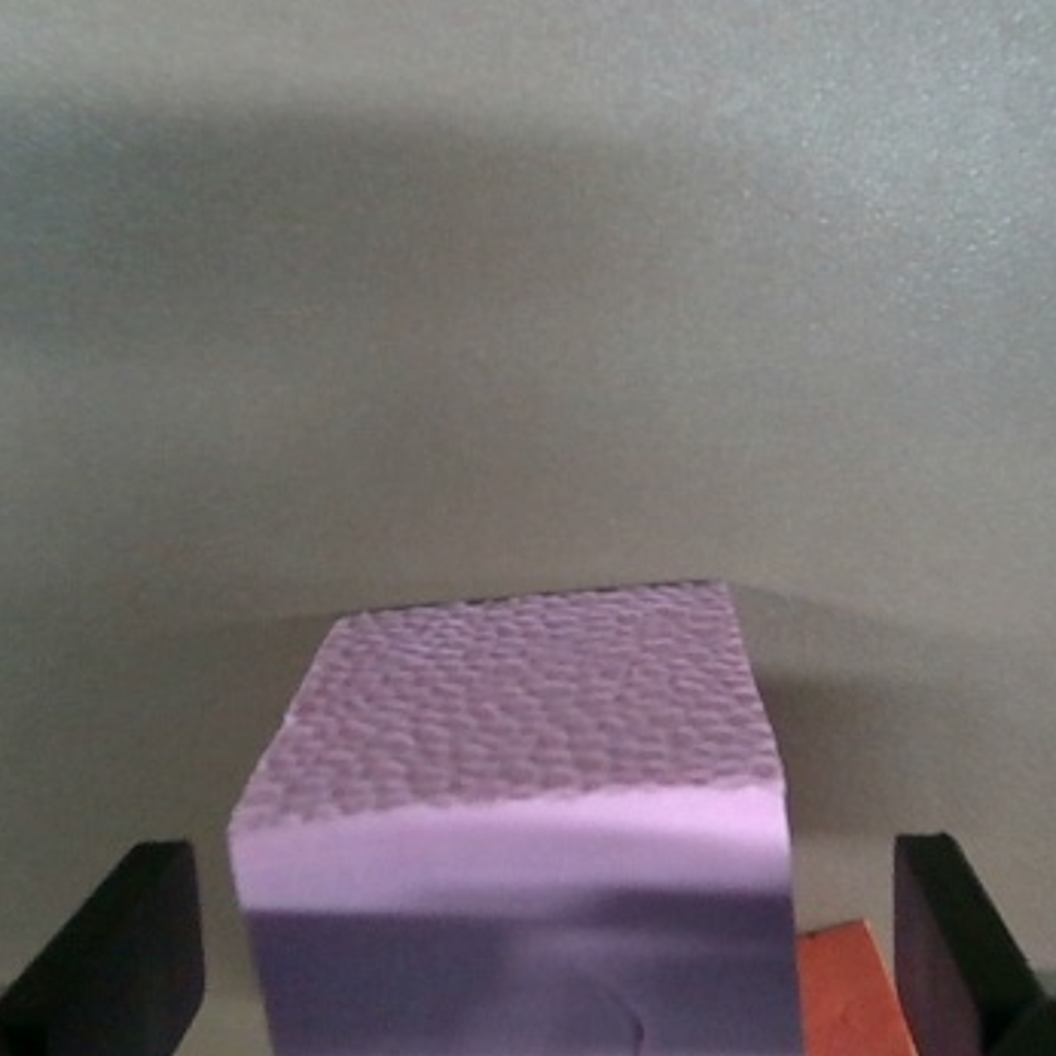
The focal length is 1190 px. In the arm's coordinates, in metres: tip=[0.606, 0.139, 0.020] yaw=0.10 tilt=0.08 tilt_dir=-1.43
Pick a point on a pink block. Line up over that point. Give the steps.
Pink block: pixel (517, 877)
Spot straight below the gripper: (549, 852)
Error right in the image ≈ -0.001 m
Error up in the image ≈ 0.020 m (measured parallel to the ground, though from here the point appears below the landing spot)
Image right, in the arm's axes = (cos(yaw), sin(yaw)) = (cos(0.10), sin(0.10)) = (0.995, 0.100)
Image up, in the arm's axes = (-sin(yaw), cos(yaw)) = (-0.100, 0.995)
Move = error right × image right + error up × image up = -0.001 × (0.995, 0.100) + 0.020 × (-0.100, 0.995) = (-0.003, 0.020) m
New position = tip + move = (0.606, 0.139) + (-0.003, 0.020) = (0.603, 0.159) m
Distance to move = √((-0.003)² + 0.020²) = 0.02022 m
Lined up before moving (within 0.02 m)? 0.02022 ≥ 0.02, so no
